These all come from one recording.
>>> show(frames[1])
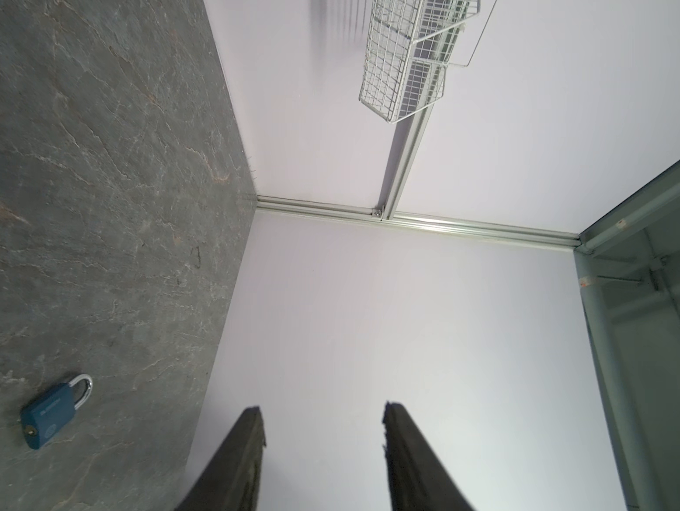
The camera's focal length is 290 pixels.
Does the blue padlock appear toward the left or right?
Left.

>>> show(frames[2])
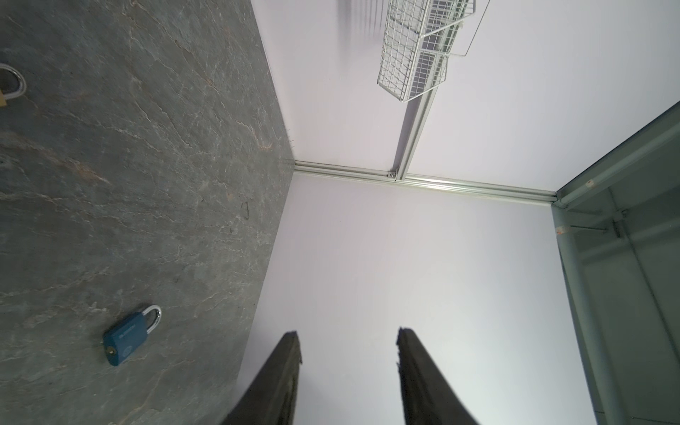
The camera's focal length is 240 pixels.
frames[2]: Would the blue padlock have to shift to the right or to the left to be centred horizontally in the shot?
Right.

